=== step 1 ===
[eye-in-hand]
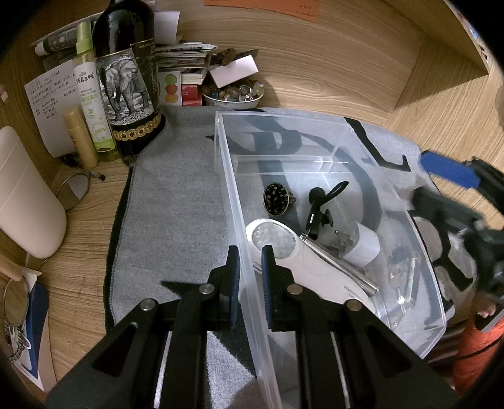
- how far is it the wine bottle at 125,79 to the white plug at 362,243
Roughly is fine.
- 11 inches
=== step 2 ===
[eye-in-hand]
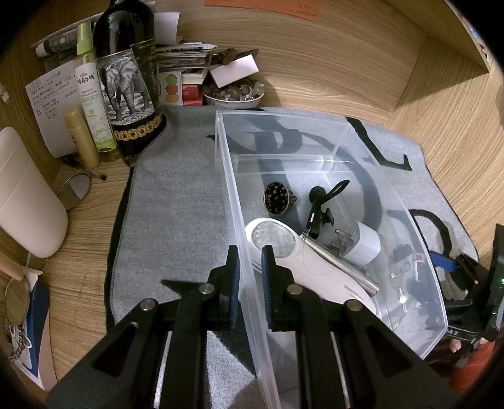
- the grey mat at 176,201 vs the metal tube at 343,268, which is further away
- The grey mat
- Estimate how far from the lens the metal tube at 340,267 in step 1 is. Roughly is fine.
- 6 inches
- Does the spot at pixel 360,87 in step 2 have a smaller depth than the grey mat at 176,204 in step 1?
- Nope
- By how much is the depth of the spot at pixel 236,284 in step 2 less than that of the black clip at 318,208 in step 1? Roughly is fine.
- 4 inches
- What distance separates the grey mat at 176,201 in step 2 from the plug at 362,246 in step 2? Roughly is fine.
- 8 inches
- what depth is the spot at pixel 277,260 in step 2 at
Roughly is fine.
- 5 inches
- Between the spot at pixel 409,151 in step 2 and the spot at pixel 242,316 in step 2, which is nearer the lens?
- The spot at pixel 242,316 in step 2
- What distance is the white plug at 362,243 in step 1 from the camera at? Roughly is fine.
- 6 inches
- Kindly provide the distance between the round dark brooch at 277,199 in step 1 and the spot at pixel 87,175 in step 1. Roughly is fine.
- 11 inches
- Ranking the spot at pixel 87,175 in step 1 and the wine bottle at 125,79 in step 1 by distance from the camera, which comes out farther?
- The spot at pixel 87,175 in step 1
